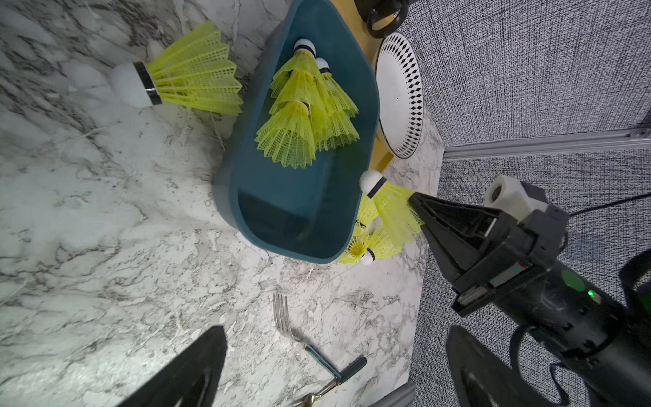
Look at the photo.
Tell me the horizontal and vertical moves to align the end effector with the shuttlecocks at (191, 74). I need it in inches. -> Left: 4.0 in and up: 3.7 in.
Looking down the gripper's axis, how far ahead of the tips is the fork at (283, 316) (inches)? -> 5.4 in.
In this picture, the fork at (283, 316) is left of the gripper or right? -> Left.
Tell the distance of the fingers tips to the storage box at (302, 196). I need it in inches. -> 8.7 in.
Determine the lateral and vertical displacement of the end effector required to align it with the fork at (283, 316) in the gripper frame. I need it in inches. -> Left: 2.4 in and down: 6.2 in.
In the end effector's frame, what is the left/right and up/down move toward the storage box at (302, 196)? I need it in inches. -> Left: 1.5 in and down: 1.5 in.
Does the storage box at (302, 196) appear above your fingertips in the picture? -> Yes.
